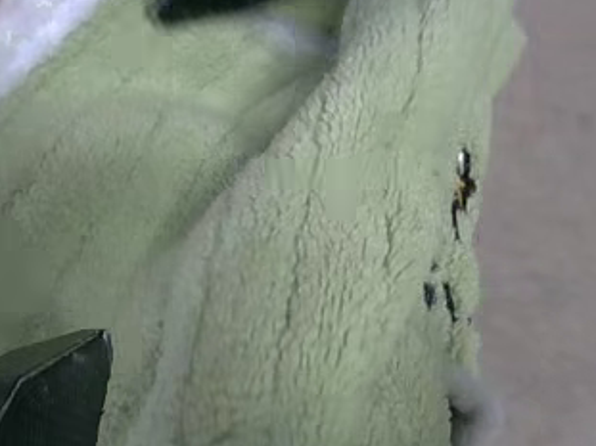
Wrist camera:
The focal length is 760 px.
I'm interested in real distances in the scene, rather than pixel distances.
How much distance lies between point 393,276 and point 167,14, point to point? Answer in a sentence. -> In the real scene, point 393,276 and point 167,14 are separated by 0.070 m, point to point.
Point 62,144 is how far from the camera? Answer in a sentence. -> The distance from the camera to point 62,144 is 0.141 m.
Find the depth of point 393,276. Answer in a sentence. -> Point 393,276 is at a depth of 0.114 m.
